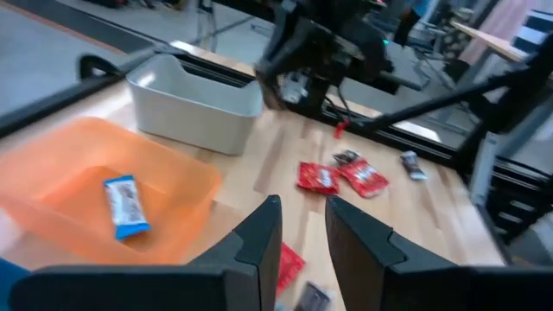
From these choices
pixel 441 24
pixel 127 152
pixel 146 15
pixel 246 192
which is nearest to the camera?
pixel 127 152

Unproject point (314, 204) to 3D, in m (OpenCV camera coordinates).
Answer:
(0.053, 0.069, 0.416)

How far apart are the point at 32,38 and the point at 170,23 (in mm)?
1462

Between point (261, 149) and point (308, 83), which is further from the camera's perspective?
point (308, 83)

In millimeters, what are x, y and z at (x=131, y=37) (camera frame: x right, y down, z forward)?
(-1465, -1200, 2763)

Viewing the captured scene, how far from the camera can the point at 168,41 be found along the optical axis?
289.4 cm

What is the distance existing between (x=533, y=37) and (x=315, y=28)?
2290 mm

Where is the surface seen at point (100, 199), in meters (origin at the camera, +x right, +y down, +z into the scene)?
(-0.206, 0.048, 0.320)

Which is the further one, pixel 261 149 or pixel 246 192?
pixel 261 149

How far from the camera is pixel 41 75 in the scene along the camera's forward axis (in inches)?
74.14

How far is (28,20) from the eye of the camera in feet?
8.014

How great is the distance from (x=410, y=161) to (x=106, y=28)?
10.514 feet

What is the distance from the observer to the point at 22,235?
269 millimetres

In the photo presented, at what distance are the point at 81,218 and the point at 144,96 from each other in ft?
0.592

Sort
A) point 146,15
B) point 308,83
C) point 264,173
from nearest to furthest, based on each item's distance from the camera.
point 264,173, point 308,83, point 146,15

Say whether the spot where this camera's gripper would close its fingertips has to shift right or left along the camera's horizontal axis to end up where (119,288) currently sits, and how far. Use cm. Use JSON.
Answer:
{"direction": "left", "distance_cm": 3.1}

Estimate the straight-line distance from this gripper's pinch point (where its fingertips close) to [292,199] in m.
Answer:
0.305

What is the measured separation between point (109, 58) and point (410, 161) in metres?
2.535

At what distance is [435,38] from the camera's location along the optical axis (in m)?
3.725

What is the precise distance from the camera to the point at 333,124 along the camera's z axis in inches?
24.58

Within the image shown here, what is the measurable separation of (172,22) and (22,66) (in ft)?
6.100

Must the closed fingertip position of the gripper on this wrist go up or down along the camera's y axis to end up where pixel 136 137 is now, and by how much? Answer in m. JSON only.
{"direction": "up", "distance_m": 0.043}

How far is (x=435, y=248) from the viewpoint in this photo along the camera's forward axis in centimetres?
41.1

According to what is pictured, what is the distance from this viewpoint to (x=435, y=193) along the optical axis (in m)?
0.528

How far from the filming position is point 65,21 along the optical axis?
2.621 m

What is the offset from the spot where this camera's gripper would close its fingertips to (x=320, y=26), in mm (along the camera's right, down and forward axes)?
(32, -152, 172)

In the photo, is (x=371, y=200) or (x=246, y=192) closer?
(x=246, y=192)
